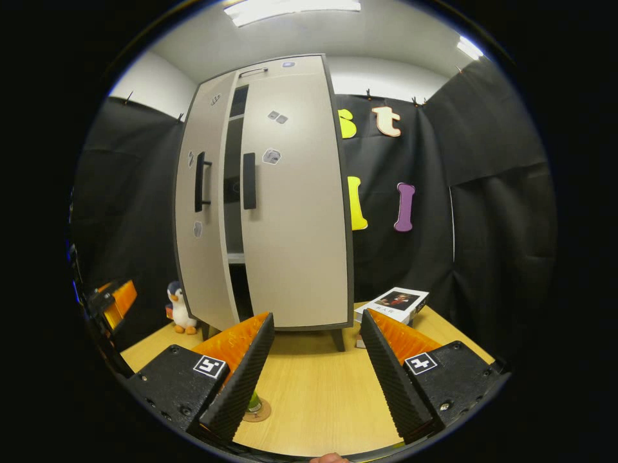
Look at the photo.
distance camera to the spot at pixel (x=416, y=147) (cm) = 85
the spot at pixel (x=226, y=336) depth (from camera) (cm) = 10
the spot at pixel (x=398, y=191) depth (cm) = 86
